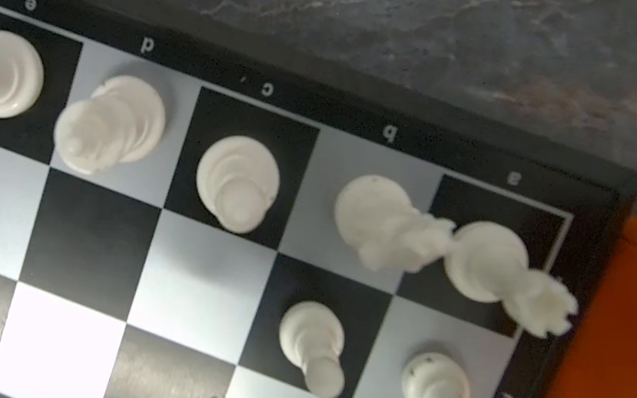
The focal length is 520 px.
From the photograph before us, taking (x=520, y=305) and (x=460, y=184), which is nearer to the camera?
(x=520, y=305)

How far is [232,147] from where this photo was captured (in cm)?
12.3

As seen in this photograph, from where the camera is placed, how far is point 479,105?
0.507 ft

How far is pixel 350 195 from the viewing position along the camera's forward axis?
133mm

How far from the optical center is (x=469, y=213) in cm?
14.3

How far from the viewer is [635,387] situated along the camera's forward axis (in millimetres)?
140

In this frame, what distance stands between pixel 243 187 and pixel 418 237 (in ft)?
0.12

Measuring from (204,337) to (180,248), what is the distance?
0.02 metres

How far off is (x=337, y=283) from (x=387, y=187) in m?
0.03

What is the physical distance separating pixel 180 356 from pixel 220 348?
1.1 centimetres

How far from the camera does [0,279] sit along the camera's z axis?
0.13m

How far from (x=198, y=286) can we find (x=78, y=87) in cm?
5.7

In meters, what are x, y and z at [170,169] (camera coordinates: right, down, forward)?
(-0.038, -0.007, 0.127)

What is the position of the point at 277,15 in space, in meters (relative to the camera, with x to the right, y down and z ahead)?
(-0.012, -0.047, 0.139)

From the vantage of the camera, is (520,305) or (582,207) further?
(582,207)

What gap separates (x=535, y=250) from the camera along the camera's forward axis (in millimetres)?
148

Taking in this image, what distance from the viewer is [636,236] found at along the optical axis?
0.520ft

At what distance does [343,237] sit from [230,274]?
3.0 cm

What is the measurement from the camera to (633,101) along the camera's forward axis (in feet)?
0.53

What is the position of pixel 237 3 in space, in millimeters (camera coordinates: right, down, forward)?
(-22, -50, 137)
